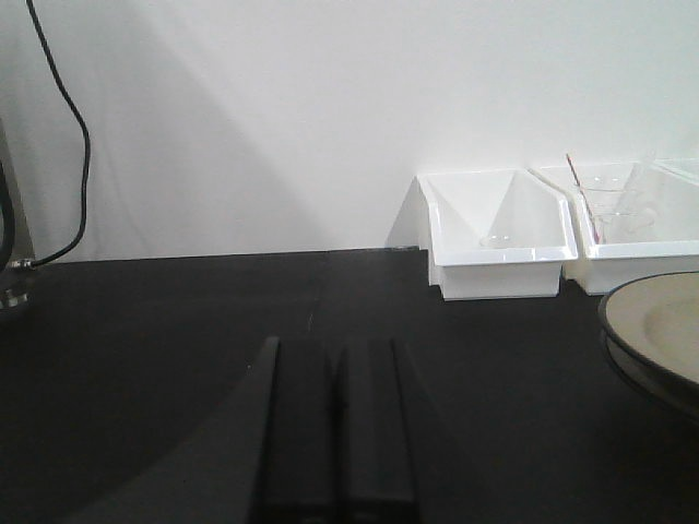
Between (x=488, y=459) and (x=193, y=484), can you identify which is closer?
(x=193, y=484)

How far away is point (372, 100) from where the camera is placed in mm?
781

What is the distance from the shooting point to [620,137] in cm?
77.3

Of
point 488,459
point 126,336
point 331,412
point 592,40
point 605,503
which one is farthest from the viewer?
point 592,40

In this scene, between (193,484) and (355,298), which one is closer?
(193,484)

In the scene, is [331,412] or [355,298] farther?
[355,298]

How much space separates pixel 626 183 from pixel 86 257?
2.723 ft

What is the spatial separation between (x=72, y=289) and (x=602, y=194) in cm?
76.2

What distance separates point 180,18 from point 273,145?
8.52 inches

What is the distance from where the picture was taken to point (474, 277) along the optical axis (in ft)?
2.035

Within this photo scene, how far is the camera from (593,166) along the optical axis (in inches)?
30.80

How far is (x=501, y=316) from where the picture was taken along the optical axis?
1.936ft

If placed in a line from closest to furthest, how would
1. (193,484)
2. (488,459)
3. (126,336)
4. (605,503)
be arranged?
1. (193,484)
2. (605,503)
3. (488,459)
4. (126,336)

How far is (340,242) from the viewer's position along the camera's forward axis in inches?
33.39

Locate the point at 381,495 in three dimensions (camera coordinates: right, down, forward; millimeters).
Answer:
(6, 33, 71)

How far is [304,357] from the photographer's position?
0.104m

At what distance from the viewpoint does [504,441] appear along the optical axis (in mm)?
403

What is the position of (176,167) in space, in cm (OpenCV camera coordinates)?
(-24.3, -10.9, 83.0)

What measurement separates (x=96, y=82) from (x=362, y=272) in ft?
1.569

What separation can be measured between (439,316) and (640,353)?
251 millimetres

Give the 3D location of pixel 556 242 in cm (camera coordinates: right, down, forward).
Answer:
(25.0, 0.5, 61.4)

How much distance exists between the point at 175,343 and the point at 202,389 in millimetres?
105

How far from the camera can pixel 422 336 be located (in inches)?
22.09
